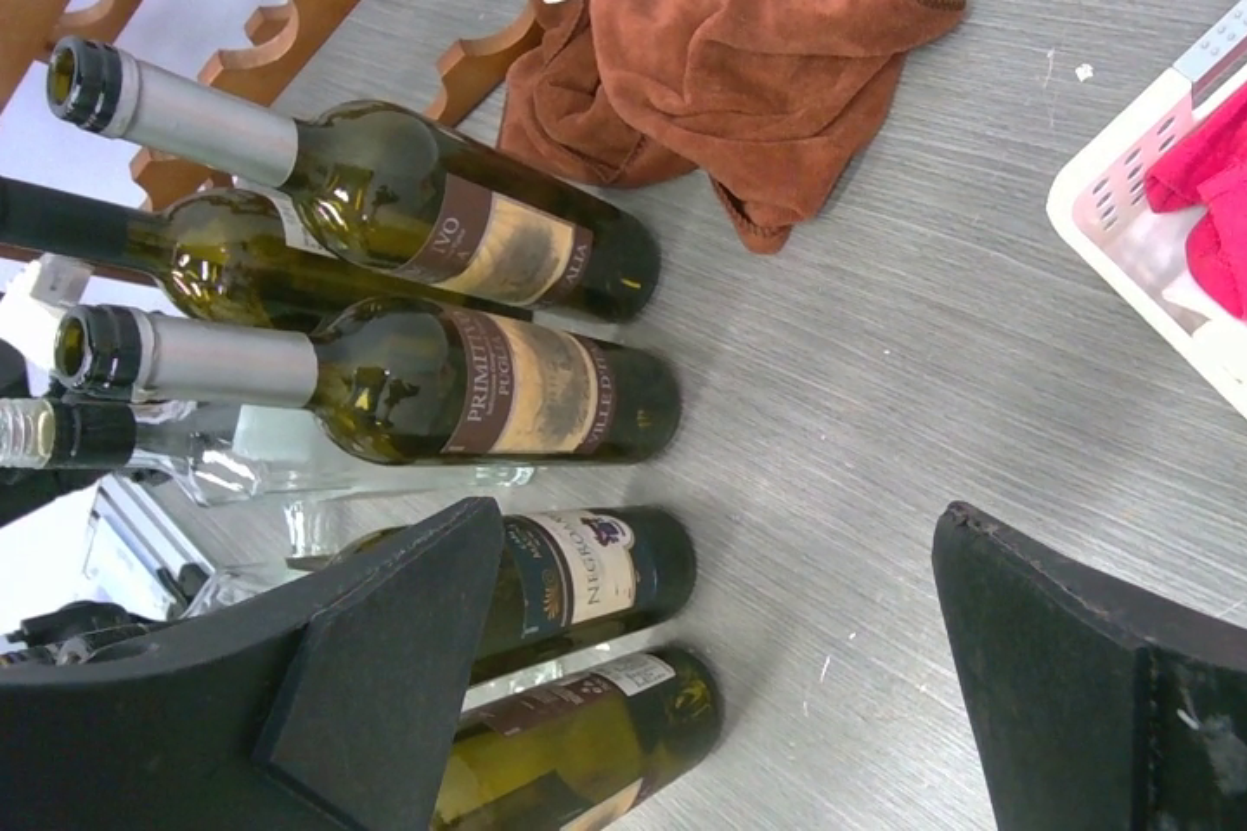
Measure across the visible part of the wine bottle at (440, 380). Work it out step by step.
Physical size ≈ 28.3 cm
Edges: (59, 380), (674, 380)
Size in pixels = 674 - 59 = 615 px
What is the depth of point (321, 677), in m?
0.085
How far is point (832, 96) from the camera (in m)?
0.395
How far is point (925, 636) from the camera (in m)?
0.384
